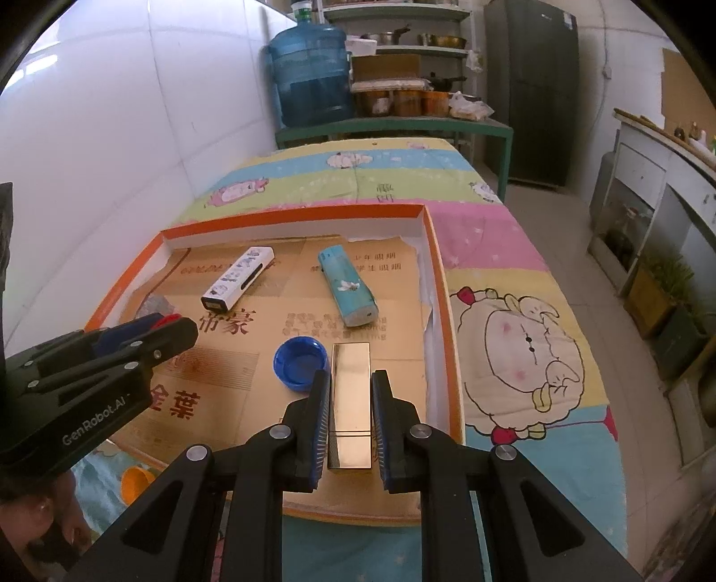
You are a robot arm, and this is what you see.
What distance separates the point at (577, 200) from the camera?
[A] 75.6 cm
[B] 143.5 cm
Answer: B
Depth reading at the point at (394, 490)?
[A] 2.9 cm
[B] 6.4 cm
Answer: B
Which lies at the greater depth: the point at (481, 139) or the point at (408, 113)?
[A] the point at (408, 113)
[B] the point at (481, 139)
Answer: B
